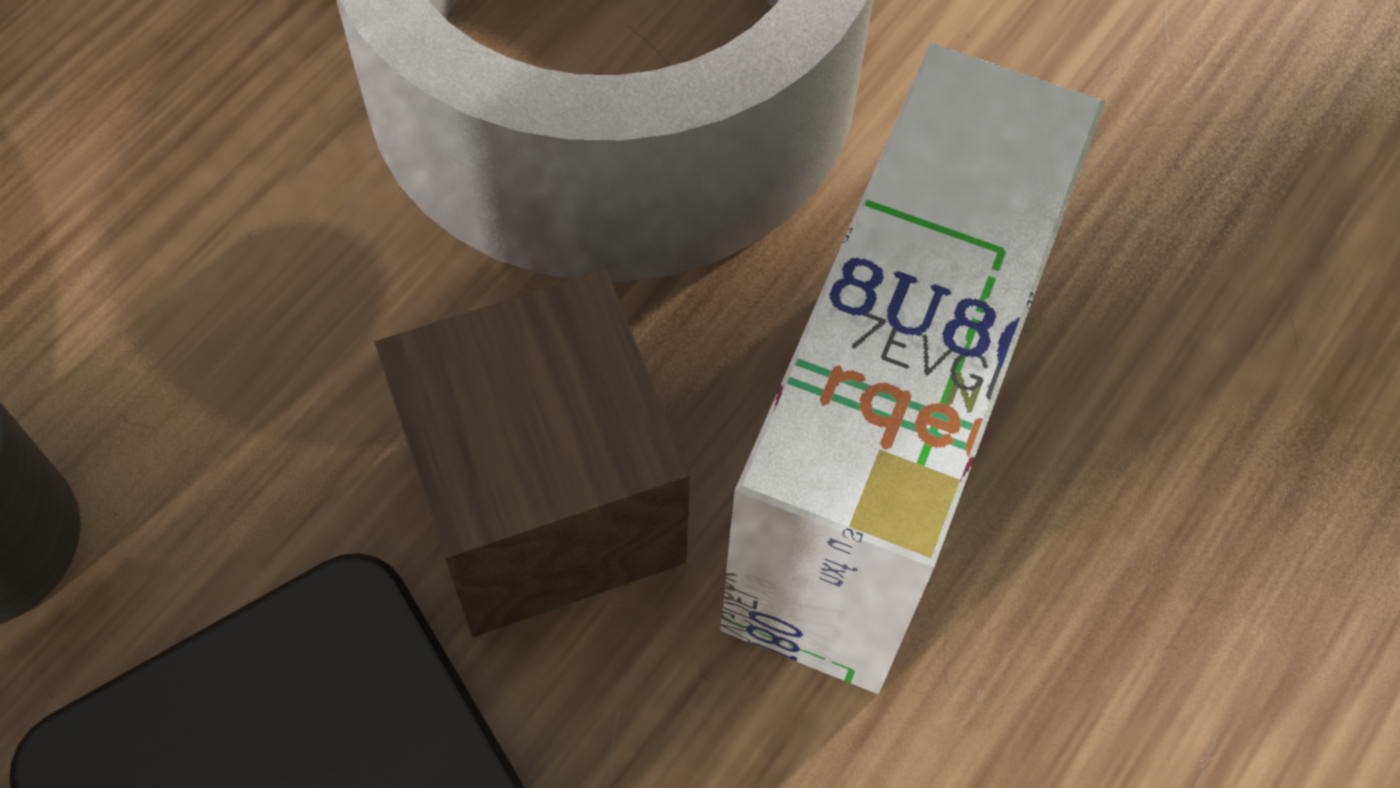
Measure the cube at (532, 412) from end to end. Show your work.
Actual span: about 5.5 cm
Endpoints: (496, 303), (593, 595)
Apparent span = sqrt((593 - 496)^2 + (595 - 303)^2) = 308 px
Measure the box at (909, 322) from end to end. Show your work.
Actual span: about 10.6 cm
Endpoints: (787, 657), (1004, 67)
Apparent span = sqrt((1004 - 787)^2 + (657 - 67)^2) = 629 px
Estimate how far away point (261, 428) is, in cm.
30.5
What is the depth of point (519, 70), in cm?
28.3
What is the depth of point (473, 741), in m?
0.272
